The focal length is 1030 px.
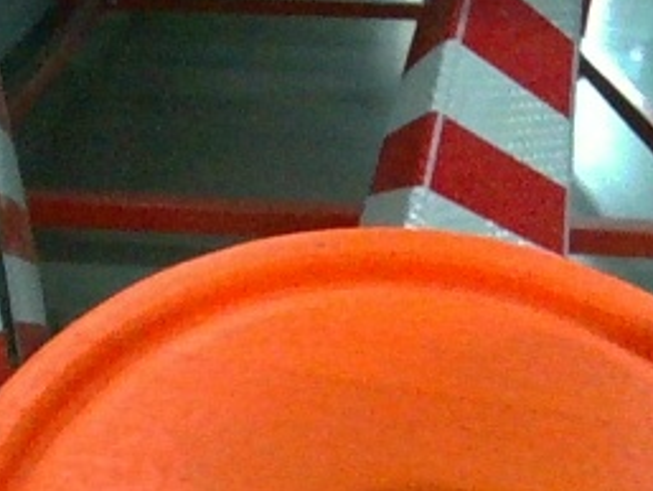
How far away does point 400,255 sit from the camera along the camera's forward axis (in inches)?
3.16

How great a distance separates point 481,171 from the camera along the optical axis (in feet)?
3.197

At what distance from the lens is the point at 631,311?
7.9cm

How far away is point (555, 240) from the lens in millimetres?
1012

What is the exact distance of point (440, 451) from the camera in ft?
0.262

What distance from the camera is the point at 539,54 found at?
95.4 cm

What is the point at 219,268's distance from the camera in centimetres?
7.8

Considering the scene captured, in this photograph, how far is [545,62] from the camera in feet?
3.143

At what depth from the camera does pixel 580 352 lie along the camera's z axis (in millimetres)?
80
